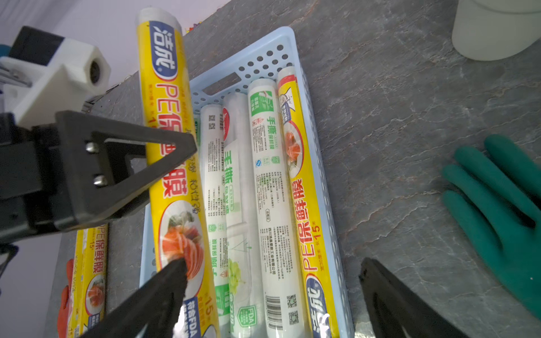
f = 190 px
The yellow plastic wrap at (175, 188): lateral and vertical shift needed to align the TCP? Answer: Left 0.073 meters, then up 0.010 meters.
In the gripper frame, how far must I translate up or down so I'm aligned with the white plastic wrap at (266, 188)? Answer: Down 0.036 meters.
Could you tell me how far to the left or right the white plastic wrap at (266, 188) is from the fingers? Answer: Left 0.006 meters.
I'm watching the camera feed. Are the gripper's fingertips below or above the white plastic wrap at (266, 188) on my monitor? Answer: Below.
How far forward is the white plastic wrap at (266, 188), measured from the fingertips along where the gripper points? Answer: 0.130 meters.
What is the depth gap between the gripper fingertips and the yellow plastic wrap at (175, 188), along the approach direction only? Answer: 0.057 meters.
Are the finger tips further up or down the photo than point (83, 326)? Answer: Up.
